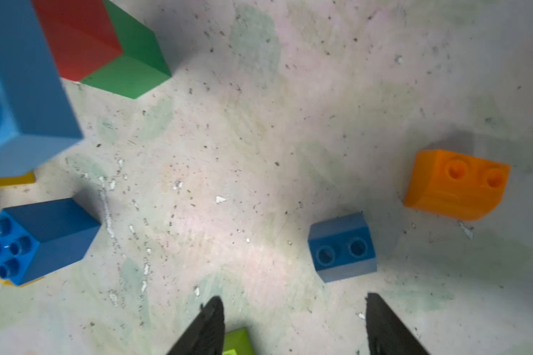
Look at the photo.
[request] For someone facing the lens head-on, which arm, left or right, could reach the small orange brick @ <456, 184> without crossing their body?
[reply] left
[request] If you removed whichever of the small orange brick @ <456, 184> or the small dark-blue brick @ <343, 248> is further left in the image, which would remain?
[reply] the small orange brick
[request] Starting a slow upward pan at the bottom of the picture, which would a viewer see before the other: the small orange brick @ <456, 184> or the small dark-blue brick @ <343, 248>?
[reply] the small dark-blue brick
